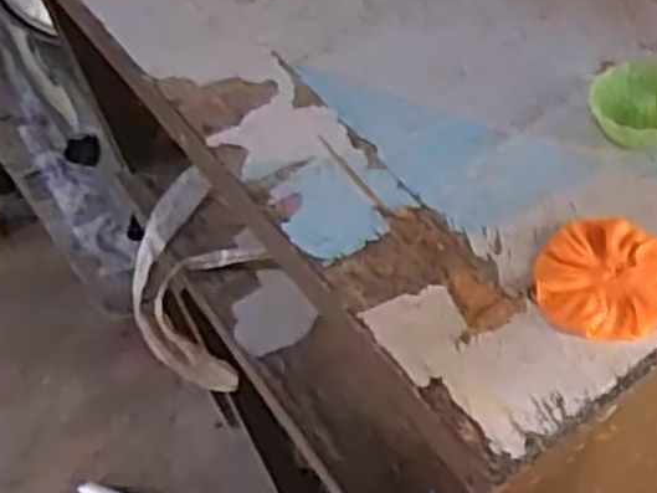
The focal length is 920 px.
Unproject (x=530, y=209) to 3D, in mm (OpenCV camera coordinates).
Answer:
(109, -20, 487)

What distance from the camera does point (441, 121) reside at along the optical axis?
546mm

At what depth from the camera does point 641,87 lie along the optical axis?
50.6 centimetres

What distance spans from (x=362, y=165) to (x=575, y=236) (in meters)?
0.135

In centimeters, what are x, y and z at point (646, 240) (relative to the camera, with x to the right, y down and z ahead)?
(16.2, -0.3, 44.8)

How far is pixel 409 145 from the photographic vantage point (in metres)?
0.535

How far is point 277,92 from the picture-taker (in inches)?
23.12

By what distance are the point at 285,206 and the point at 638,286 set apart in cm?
19.7

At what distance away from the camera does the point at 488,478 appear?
1.280ft

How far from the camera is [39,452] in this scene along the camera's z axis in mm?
1678

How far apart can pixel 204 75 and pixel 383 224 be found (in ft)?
0.571

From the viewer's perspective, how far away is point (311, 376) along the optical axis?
0.730 meters

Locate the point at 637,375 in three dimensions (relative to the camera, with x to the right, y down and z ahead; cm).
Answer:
(14.0, 6.0, 40.1)

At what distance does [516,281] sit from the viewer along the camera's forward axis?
0.454 m

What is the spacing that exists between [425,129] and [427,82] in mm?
44

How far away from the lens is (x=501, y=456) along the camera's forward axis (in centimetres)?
39.3
